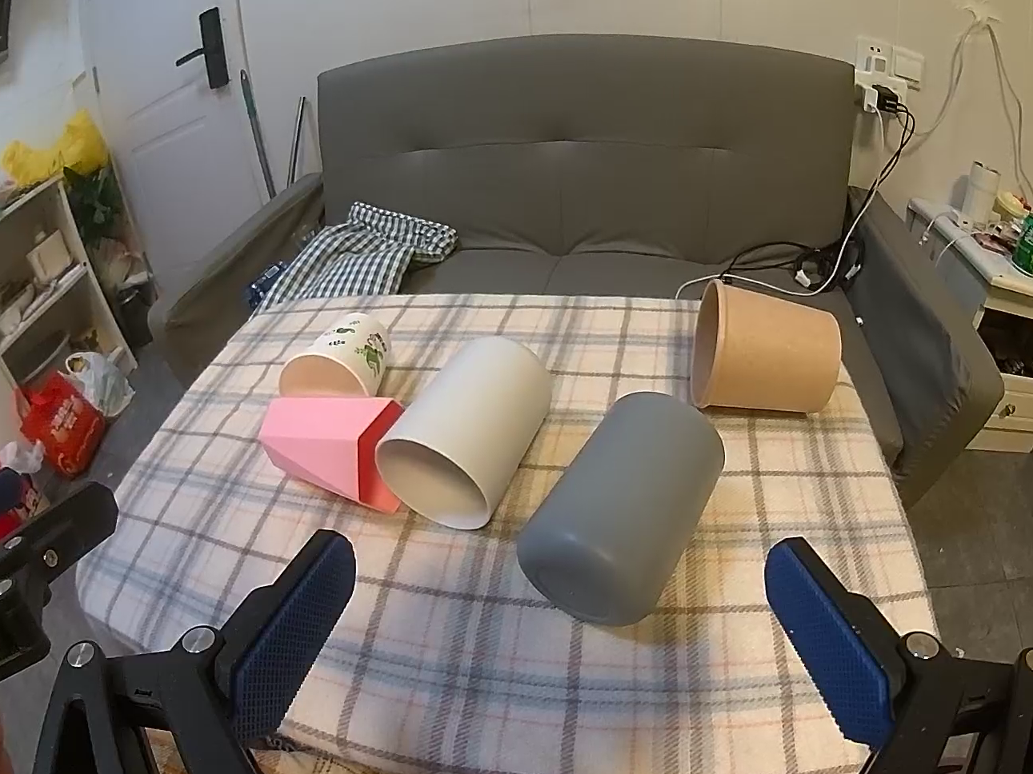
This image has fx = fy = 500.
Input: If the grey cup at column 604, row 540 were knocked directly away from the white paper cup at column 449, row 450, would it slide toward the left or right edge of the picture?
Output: Right
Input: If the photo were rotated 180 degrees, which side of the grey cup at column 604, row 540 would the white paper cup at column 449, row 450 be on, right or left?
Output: Right
